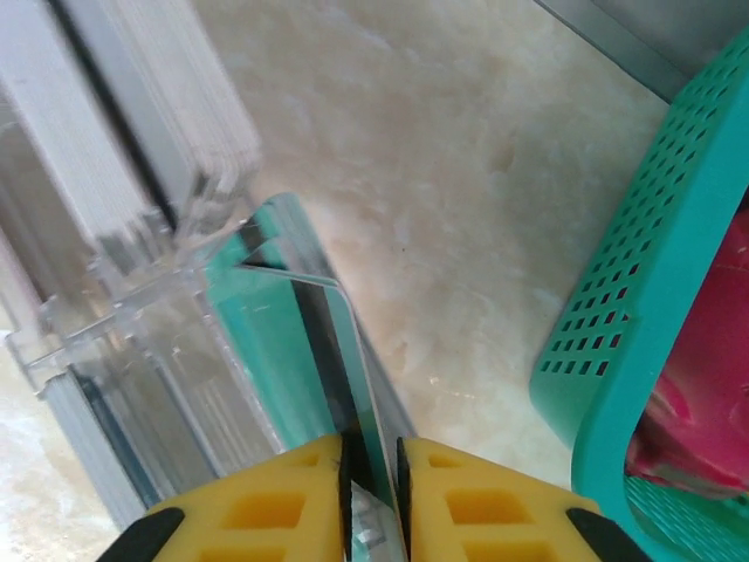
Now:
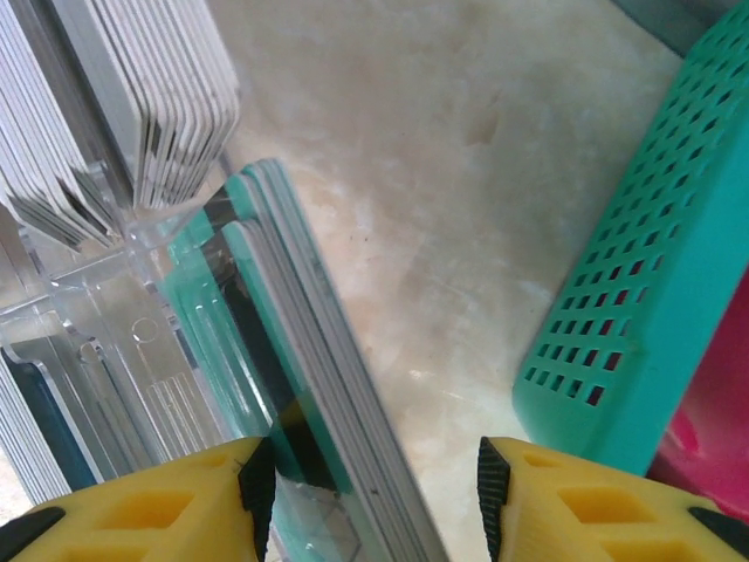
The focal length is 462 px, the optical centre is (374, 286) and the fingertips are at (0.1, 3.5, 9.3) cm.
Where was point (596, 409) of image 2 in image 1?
[602, 378]
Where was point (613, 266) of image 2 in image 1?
[615, 271]
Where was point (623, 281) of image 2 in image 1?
[623, 281]
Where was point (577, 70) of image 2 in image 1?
[581, 113]
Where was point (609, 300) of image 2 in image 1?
[612, 297]
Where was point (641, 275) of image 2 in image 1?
[638, 274]
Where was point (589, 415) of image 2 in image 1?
[597, 383]
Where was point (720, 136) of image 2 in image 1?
[698, 164]
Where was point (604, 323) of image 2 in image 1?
[608, 315]
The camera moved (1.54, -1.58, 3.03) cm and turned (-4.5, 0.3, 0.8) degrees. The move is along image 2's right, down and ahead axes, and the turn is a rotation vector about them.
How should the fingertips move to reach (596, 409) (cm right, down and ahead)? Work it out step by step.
Same point in image 1: (602, 378)
Lens distortion: small
Corrected for the turn = (602, 378) rotated by (4.5, -0.3, -0.8) degrees = (597, 337)
Disparity in y = 337 - 409 = -72 px
Pixels from centre = 337 - 286 = 51 px
Depth = (focal length · move down - pixels from centre · move ahead) / disparity = (462 · (-1.58) - 51 · 3.03) / (-72) = (-729.96 - 154.53) / (-72) = -884.49 / (-72) = 12.3 cm
Right of the camera = (x - centre x) · depth / focal length = (596 - 374) · 12.3 / 462 = 5.9 cm
Down from the camera = (y - centre y) · depth / focal length = (409 - 286) · 12.3 / 462 = 3.3 cm
From the fingertips = (right, down, depth) - fingertips = (5.9, 3.3, 12.3) - (0.1, 3.5, 9.3) = (5.8, -0.2, 3.0) cm
Would closing now pinch that exact spot? no
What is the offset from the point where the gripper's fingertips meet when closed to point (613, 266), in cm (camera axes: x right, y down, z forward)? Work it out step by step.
Same point in image 1: (615, 271)
Lens distortion: small
Corrected for the turn = (615, 271) rotated by (4.5, -0.3, -0.8) degrees = (613, 231)
Disparity in y = 231 - 266 = -35 px
Pixels from centre = 231 - 286 = -55 px
Depth = (focal length · move down - pixels from centre · move ahead) / disparity = (462 · (-1.58) - (-55) · 3.03) / (-35) = (-729.96 - (-166.65)) / (-35) = -563.31 / (-35) = 16.1 cm
Right of the camera = (x - centre x) · depth / focal length = (613 - 374) · 16.1 / 462 = 8.3 cm
Down from the camera = (y - centre y) · depth / focal length = (266 - 286) · 16.1 / 462 = -0.7 cm
From the fingertips = (right, down, depth) - fingertips = (8.3, -0.7, 16.1) - (0.1, 3.5, 9.3) = (8.2, -4.2, 6.8) cm
Would closing now pinch that exact spot? no
